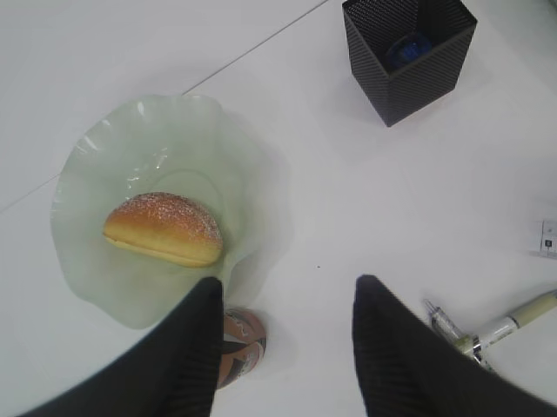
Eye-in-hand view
gripper opening for the bread: 6 cm.
the bread/the plate closer to camera: The bread.
distance between the pen holder at (x=399, y=87) and the bread at (x=167, y=226): 23 cm.
longest extent of the bread: 10 cm.
